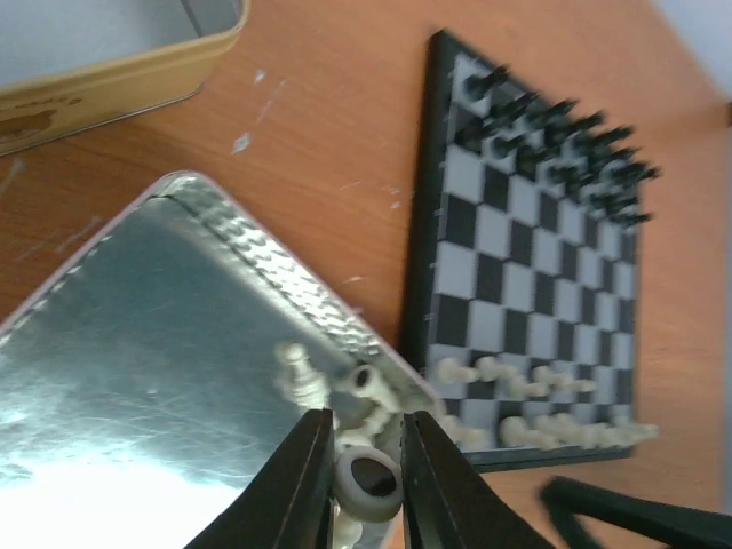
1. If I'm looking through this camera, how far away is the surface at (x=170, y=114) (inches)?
8.1 inches
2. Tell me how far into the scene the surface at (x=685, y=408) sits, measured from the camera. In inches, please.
20.1 inches
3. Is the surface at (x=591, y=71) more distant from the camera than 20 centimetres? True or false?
true
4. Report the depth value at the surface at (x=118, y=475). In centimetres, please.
18.2 centimetres
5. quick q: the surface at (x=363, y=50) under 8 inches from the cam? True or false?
false
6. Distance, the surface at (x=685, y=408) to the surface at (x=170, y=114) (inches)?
23.6 inches
